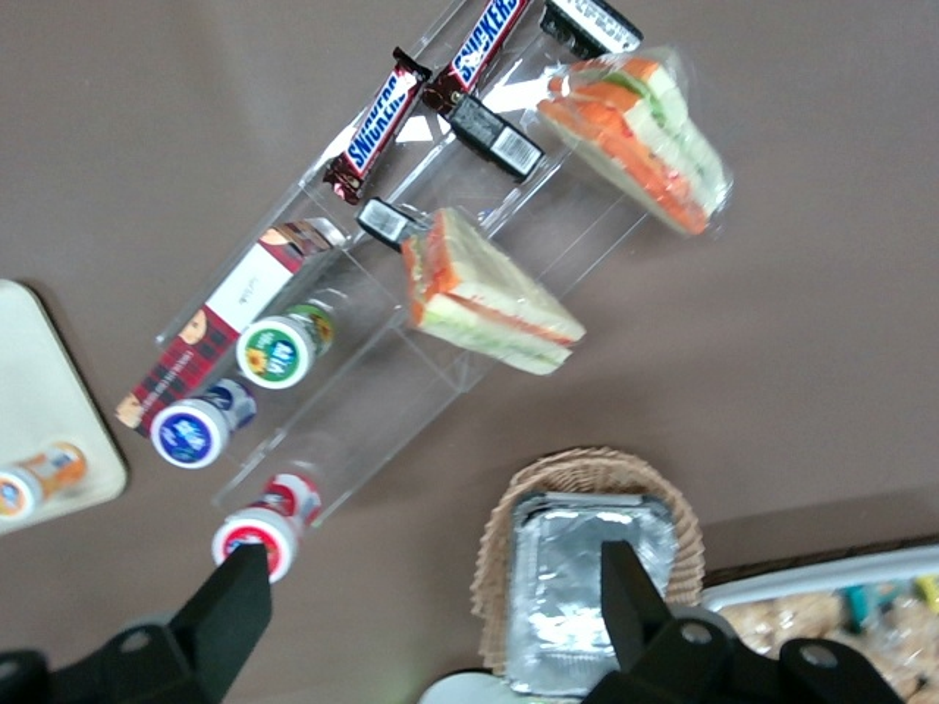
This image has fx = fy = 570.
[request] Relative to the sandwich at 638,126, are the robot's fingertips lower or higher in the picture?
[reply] Lower.
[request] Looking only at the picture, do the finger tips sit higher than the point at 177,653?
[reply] Yes.
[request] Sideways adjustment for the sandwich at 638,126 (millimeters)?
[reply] 100 millimeters to the right.
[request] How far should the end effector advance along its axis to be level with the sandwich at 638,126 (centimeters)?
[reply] 18 centimeters.
